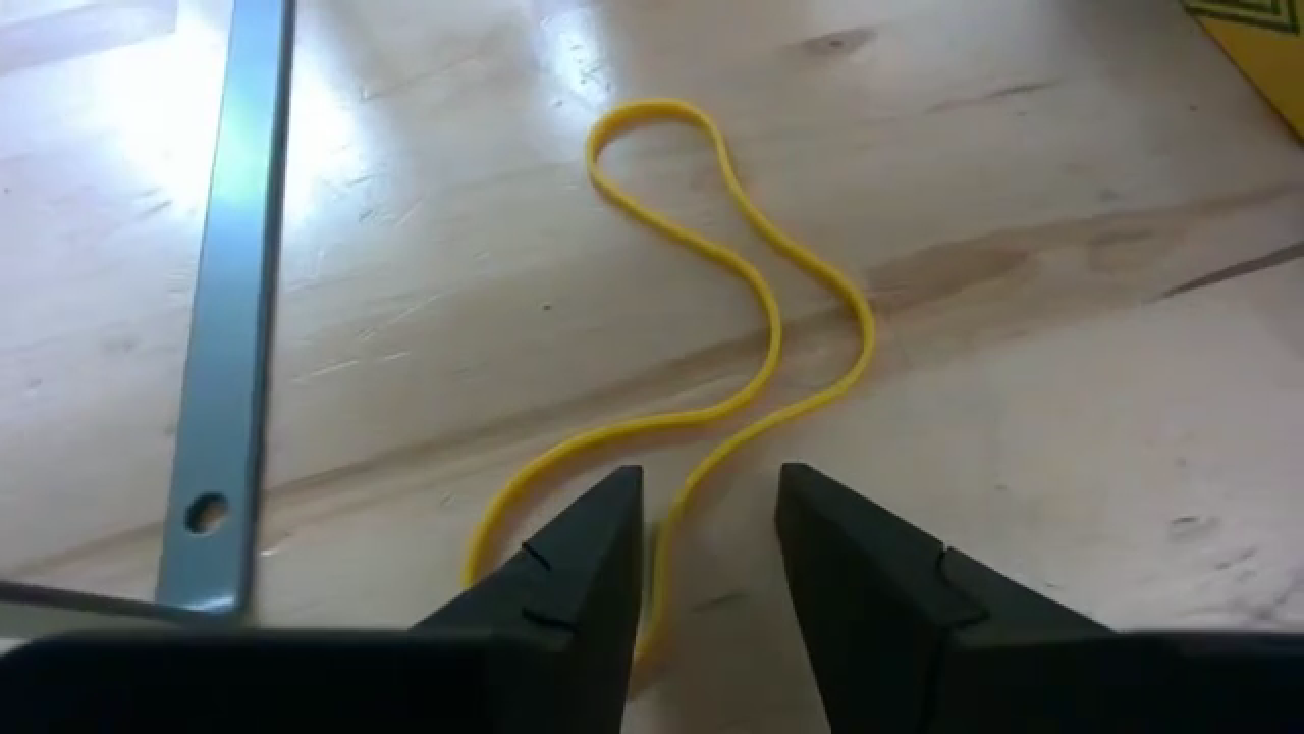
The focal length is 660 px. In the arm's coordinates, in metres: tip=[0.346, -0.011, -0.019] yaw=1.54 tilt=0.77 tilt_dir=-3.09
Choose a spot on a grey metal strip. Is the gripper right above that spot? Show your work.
Grey metal strip: at (221, 325)
Where the gripper would land: (718, 490)
Gap right in the picture ≈ -0.097 m
Gap up in the picture ≈ 0.034 m
Picture right, in the arm's axes = (cos(yaw), sin(yaw)) = (cos(1.54), sin(1.54)) = (0.031, 1.000)
Picture up, in the arm's axes = (-sin(yaw), cos(yaw)) = (-1.000, 0.031)
Move = gap right × picture right + gap up × picture up = -0.097 × (0.031, 1.000) + 0.034 × (-1.000, 0.031) = (-0.037, -0.096) m
New position = tip + move = (0.346, -0.011) + (-0.037, -0.096) = (0.309, -0.107) m
Length of the move = √((-0.037)² + (-0.096)²) = 0.103 m
Lined up (within 0.02 m)? 0.103 ≥ 0.02, so no
